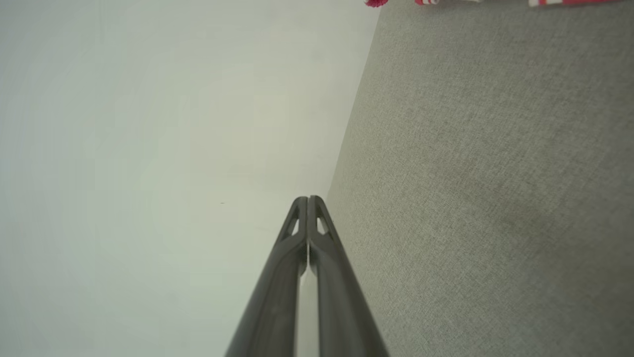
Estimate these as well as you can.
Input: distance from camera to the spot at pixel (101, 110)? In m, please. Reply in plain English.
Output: 0.446 meters, roughly.
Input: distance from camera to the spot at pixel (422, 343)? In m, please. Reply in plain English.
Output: 0.191 meters, roughly.
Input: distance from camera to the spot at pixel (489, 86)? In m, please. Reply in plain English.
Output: 0.162 meters, roughly.
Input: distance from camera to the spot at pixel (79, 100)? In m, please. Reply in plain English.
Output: 0.435 meters, roughly.
